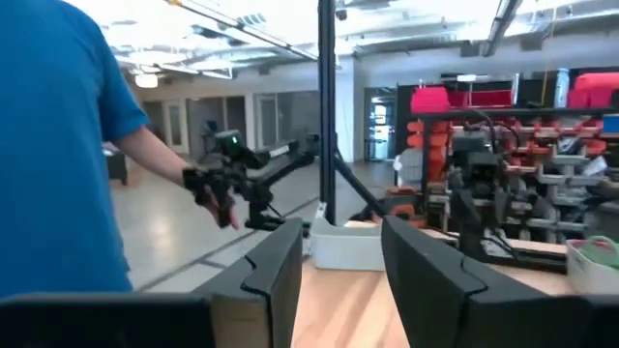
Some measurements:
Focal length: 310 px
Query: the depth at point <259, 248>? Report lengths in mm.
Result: 78 mm
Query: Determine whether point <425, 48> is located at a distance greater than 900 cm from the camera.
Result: No
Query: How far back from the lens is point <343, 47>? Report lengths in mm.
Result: 5016 mm
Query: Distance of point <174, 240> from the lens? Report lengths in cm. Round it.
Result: 311 cm
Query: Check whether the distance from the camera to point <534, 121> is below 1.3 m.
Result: No
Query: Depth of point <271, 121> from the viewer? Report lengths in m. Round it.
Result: 5.33 m
